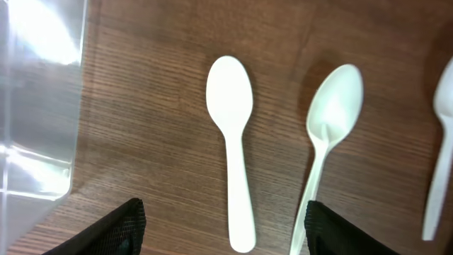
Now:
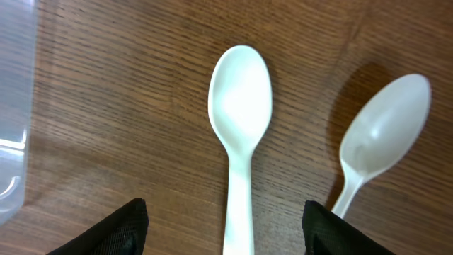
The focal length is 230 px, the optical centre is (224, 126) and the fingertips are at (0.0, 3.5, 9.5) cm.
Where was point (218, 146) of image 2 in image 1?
[217, 132]
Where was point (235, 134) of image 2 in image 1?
[228, 120]
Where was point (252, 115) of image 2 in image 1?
[238, 104]
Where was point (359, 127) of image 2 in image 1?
[317, 107]
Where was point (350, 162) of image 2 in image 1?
[316, 136]
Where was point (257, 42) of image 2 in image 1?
[237, 54]
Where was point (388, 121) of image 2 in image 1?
[336, 101]
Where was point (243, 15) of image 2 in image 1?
[225, 36]
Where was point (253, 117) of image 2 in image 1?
[239, 108]
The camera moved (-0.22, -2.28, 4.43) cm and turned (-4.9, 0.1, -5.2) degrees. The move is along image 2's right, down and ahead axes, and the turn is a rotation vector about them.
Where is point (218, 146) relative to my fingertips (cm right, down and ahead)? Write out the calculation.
Match in image 1: (217, 132)
Lens distortion: small
Without the rotation = (217, 132) rotated by (4.9, -0.1, 5.2) degrees = (217, 112)
Disparity in y = 112 - 146 = -34 px
Pixels from centre = 112 - 126 = -14 px
Depth = (focal length * move down - pixels from centre * move ahead) / disparity = (230 * (-2.28) - (-14) * 4.43) / (-34) = (-524.4 - (-62.02)) / (-34) = -462.38 / (-34) = 13.6 cm
Right of the camera = (x - centre x) * depth / focal length = (218 - 224) * 13.6 / 230 = -0.4 cm
Down from the camera = (y - centre y) * depth / focal length = (146 - 126) * 13.6 / 230 = 1.2 cm
Offset = (right, down, depth) - fingertips = (-0.4, 1.2, 13.6) - (0.0, 3.5, 9.5) = (-0.4, -2.3, 4.1) cm
Between the fingers? no
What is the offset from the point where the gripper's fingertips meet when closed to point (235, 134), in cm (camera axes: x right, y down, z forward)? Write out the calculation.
Match in image 1: (228, 120)
Lens distortion: small
Without the rotation = (228, 120) rotated by (4.9, -0.1, 5.2) degrees = (229, 101)
Disparity in y = 101 - 134 = -33 px
Pixels from centre = 101 - 126 = -25 px
Depth = (focal length * move down - pixels from centre * move ahead) / disparity = (230 * (-2.28) - (-25) * 4.43) / (-33) = (-524.4 - (-110.75)) / (-33) = -413.65 / (-33) = 12.5 cm
Right of the camera = (x - centre x) * depth / focal length = (235 - 224) * 12.5 / 230 = 0.6 cm
Down from the camera = (y - centre y) * depth / focal length = (134 - 126) * 12.5 / 230 = 0.4 cm
Offset = (right, down, depth) - fingertips = (0.6, 0.4, 12.5) - (0.0, 3.5, 9.5) = (0.6, -3.1, 3.0) cm
Between the fingers? no
